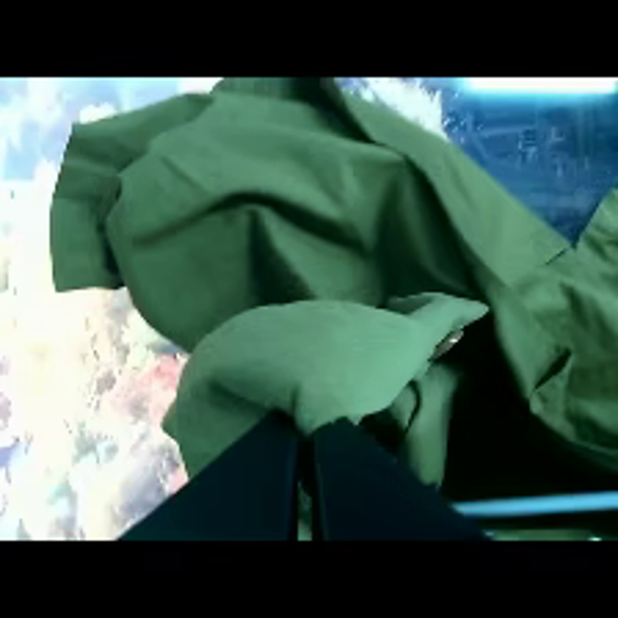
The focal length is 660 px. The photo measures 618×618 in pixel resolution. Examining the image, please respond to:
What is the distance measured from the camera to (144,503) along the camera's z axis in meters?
0.387

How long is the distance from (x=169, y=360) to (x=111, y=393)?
0.124ft

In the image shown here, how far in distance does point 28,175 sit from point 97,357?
10.4 cm

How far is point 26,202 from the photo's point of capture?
0.350 meters

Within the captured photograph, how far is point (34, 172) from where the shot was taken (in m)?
0.351

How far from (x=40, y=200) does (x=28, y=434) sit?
0.128 m

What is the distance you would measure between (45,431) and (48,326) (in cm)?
5.8

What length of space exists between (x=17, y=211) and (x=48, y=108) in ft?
0.185

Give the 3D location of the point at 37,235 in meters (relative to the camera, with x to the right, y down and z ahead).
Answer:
(-0.134, -0.045, 0.354)

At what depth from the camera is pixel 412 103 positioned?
459 millimetres

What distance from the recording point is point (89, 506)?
37.4cm

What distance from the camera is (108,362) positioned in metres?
0.374

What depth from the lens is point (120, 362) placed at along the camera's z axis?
1.236ft

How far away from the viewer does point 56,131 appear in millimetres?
354

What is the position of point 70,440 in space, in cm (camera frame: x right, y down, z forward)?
(-12.1, 6.7, 36.7)

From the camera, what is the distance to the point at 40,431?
1.184ft

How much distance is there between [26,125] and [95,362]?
0.131 m

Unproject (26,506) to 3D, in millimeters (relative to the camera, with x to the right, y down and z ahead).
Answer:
(-143, 102, 361)
